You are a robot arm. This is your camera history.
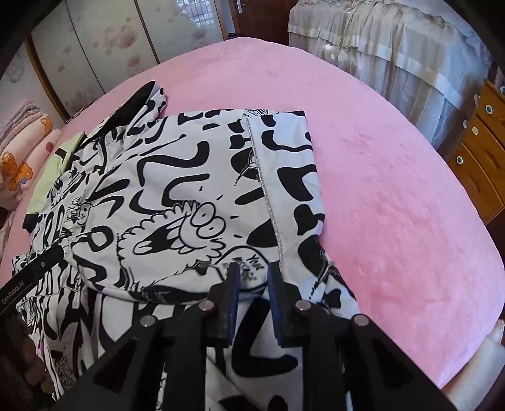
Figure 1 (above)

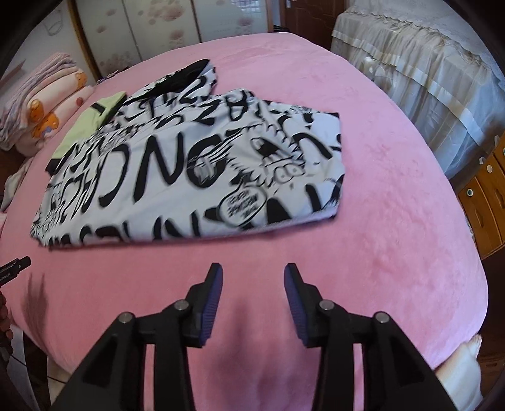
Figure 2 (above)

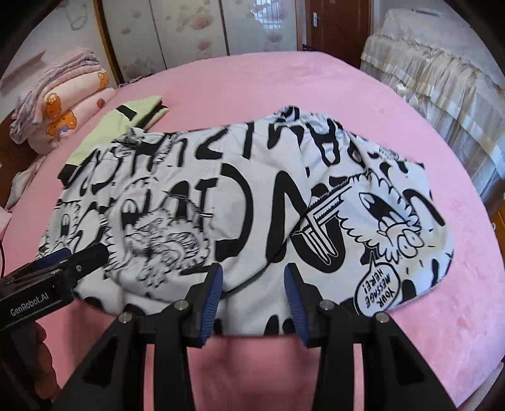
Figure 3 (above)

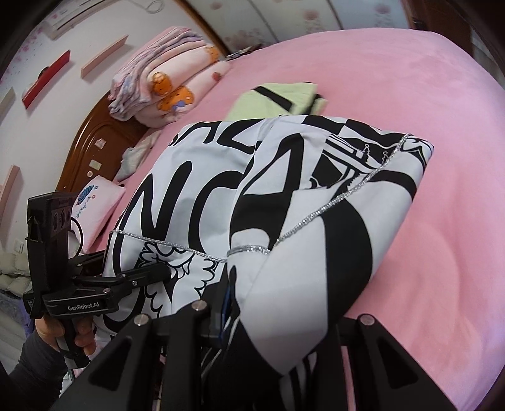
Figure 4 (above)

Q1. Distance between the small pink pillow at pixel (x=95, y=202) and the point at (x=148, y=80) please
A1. 674 mm.

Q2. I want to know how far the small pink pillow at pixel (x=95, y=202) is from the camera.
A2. 723 mm.

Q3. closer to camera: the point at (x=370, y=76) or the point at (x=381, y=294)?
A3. The point at (x=381, y=294).

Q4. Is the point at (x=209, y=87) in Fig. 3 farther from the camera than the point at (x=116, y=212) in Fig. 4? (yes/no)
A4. No.

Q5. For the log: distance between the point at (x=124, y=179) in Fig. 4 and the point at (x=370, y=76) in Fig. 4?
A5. 1246 mm.

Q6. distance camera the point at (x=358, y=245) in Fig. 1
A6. 143 mm.

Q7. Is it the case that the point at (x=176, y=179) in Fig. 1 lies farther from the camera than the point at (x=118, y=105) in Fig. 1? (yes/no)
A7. No.

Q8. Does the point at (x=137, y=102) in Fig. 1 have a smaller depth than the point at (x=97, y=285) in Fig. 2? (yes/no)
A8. No.

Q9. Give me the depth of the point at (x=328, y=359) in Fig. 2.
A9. 47 mm.

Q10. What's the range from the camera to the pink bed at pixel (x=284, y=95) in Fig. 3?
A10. 388 mm.

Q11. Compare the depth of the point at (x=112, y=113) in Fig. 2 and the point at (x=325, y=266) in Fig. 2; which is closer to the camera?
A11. The point at (x=325, y=266) in Fig. 2.

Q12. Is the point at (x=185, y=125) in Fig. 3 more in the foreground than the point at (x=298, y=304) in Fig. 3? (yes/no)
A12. No.

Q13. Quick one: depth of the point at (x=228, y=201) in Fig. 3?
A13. 175 mm.

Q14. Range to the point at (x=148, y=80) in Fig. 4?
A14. 691 mm.

